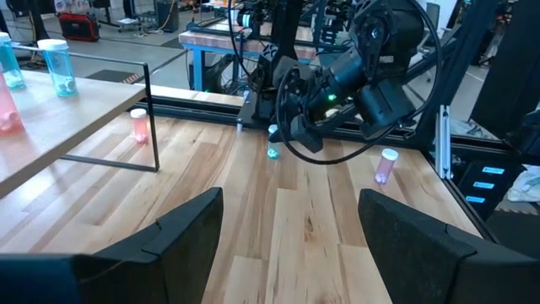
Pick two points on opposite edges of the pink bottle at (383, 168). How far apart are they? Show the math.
Actual span ≈ 6.7 cm
Endpoints: (377, 182), (392, 149)
Span in pixels = √((392 − 377)² + (182 − 149)²) = 36 px
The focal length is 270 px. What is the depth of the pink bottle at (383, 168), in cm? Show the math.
Depth = focal length × actual span / span in pixels = 270 × 6.7 / 36 = 50.2 cm
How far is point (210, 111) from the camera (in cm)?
66.2
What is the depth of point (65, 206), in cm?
37.6
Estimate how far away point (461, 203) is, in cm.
46.9
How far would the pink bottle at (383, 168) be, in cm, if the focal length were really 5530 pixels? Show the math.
Depth = focal length × actual span / span in pixels = 5530 × 6.7 / 36 = 1029.2 cm
